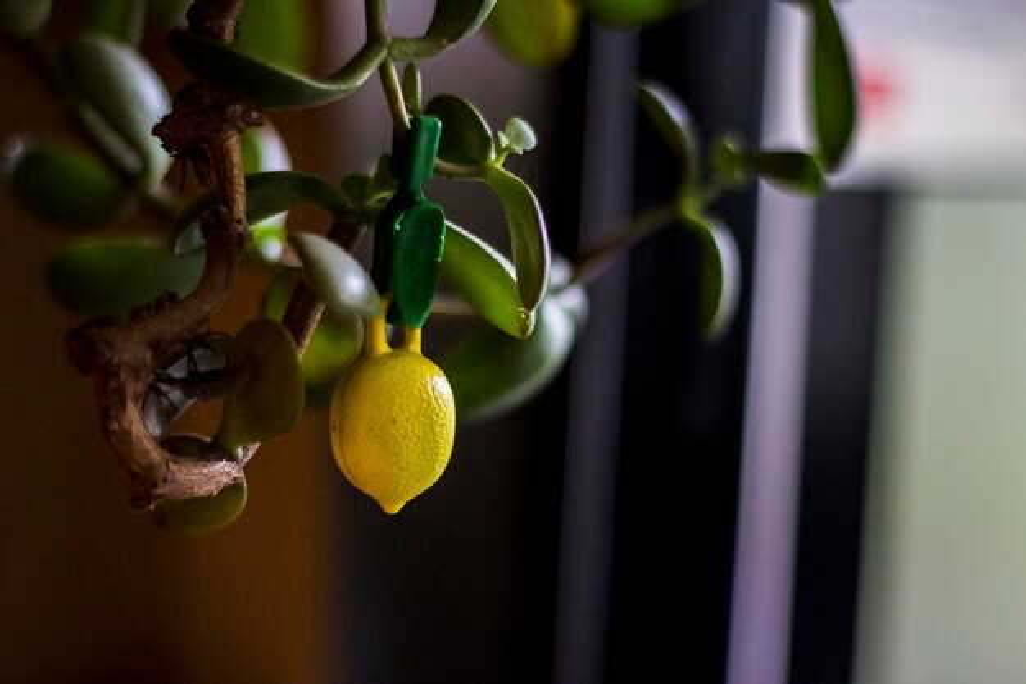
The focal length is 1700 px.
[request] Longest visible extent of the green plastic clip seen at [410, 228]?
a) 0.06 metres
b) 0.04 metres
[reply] b) 0.04 metres
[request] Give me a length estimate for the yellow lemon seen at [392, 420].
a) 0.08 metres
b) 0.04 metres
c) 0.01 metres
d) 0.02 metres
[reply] b) 0.04 metres
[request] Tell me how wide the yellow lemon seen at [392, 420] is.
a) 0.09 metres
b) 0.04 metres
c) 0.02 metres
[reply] c) 0.02 metres
